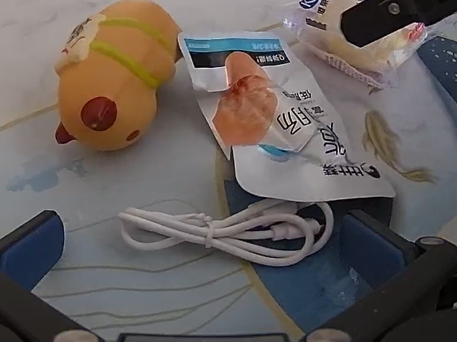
Q: From the camera's view, a person staring at the yellow plush toy hears 'look at the white snack pouch'. Which way do they turn, left or right?
A: right
Q: Should a centred tool travel towards or away from the right side of the frame to grab the yellow plush toy?
A: away from
